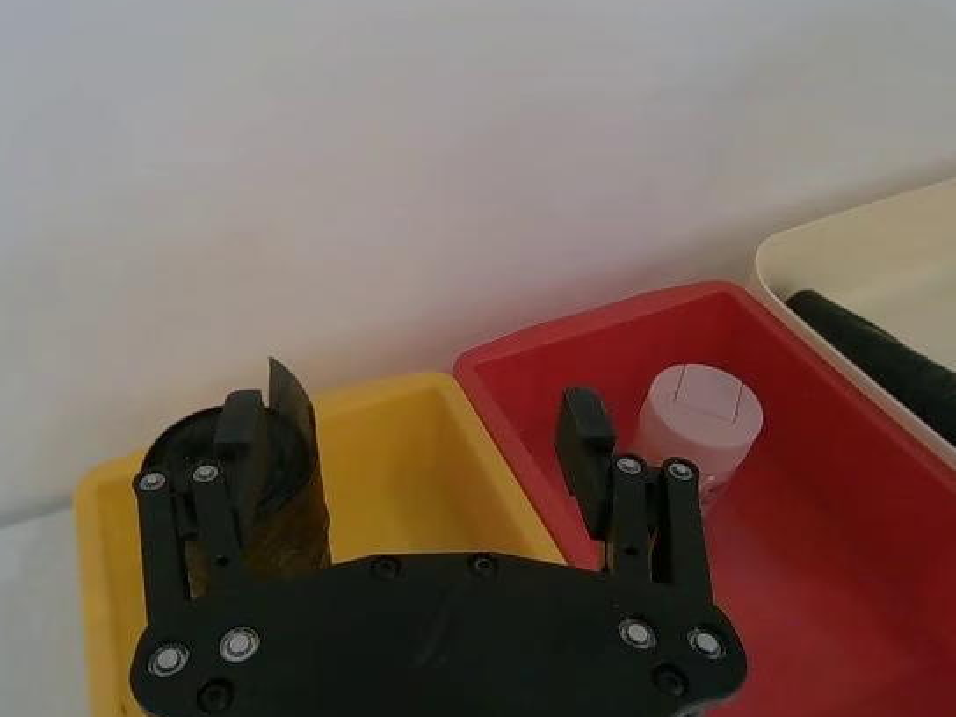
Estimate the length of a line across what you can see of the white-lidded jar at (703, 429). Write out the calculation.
True size: about 5.0 cm
Opposite edges: (649, 391), (742, 458)
Apparent size = sqrt((742 - 649)^2 + (458 - 391)^2) = 115 px
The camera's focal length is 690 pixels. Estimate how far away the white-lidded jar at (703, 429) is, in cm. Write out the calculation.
Distance from the camera = focal length * true size / apparent size = 690 * 5.0 / 115 = 30.0 cm
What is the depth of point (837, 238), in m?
0.454
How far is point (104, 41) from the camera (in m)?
0.233
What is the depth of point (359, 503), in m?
0.371
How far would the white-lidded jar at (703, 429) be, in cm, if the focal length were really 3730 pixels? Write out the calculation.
Distance from the camera = focal length * true size / apparent size = 3730 * 5.0 / 115 = 162.2 cm
